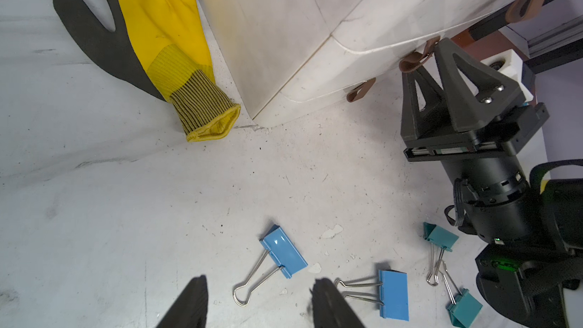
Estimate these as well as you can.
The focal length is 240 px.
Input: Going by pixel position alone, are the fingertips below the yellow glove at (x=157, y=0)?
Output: Yes
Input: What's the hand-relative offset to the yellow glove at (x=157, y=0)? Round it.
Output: 11 cm to the left, then 11 cm up, then 23 cm forward
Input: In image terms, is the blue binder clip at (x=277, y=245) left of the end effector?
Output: No
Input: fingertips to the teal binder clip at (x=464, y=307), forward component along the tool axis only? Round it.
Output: 15 cm
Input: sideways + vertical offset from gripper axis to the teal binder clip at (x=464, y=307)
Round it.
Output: 29 cm to the right, then 25 cm down
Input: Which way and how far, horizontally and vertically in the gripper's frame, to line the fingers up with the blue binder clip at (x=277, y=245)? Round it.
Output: 1 cm to the right, then 11 cm down
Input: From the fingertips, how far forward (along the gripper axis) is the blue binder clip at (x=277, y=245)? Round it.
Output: 13 cm
